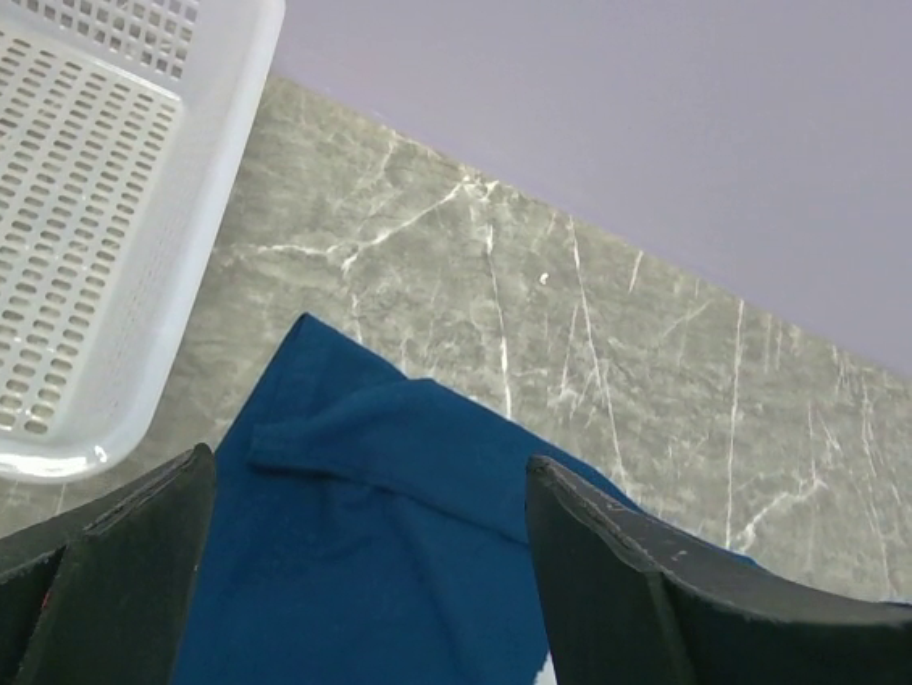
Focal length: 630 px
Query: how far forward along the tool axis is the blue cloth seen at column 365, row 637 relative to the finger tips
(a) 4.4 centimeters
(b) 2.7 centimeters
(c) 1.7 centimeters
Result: (a)
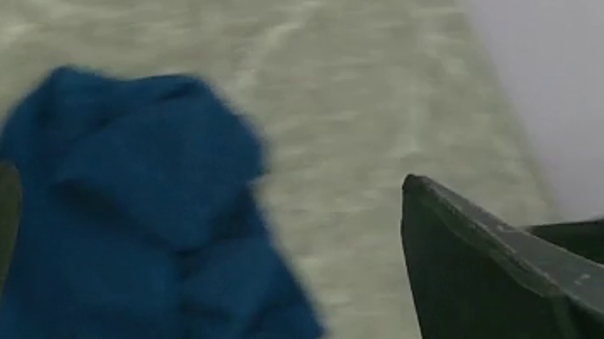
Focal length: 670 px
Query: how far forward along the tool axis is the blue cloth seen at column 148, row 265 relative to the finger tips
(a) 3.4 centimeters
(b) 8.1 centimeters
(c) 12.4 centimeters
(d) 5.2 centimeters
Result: (c)
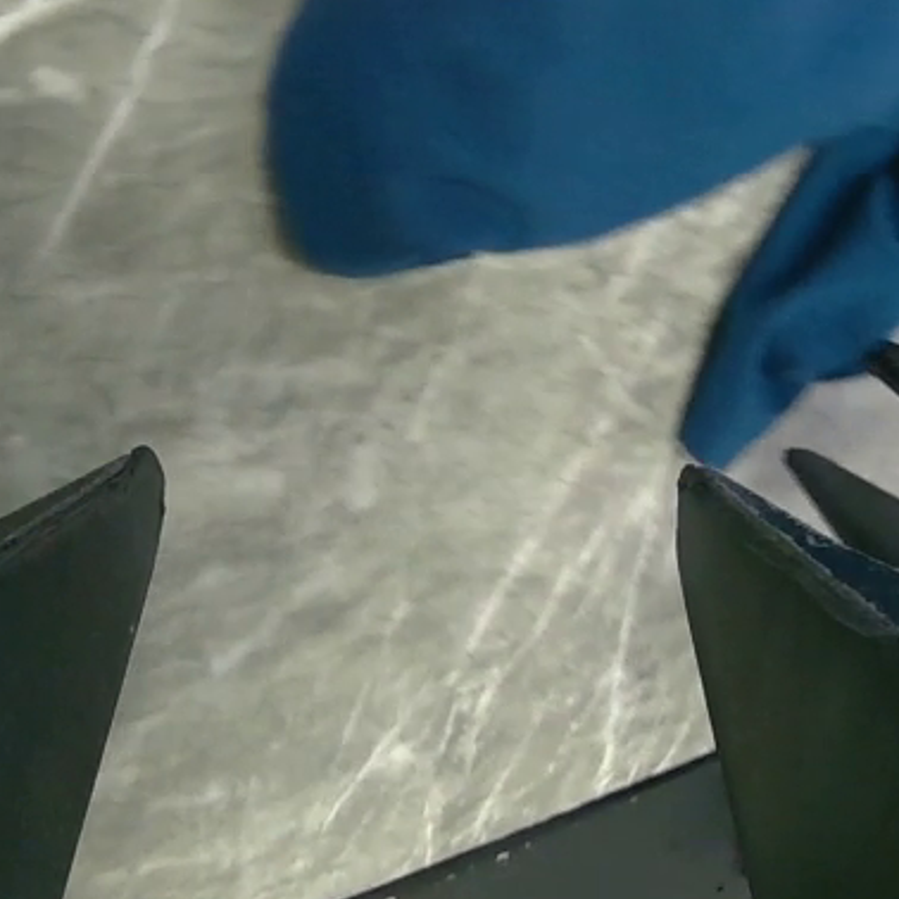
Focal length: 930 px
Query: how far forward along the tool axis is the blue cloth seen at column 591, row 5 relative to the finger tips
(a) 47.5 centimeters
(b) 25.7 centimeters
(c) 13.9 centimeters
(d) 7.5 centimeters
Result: (d)
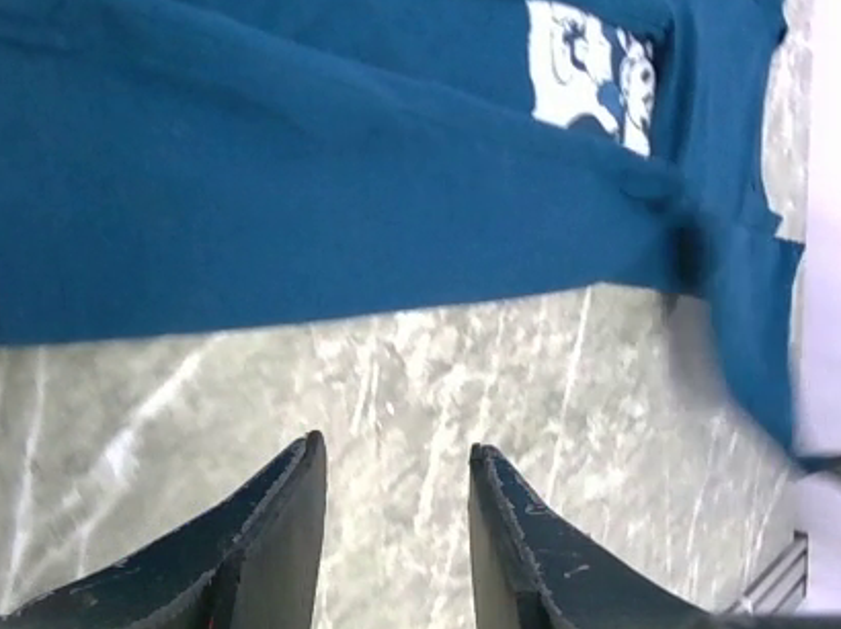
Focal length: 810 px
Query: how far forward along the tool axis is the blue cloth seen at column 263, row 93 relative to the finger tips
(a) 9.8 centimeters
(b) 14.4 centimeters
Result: (b)
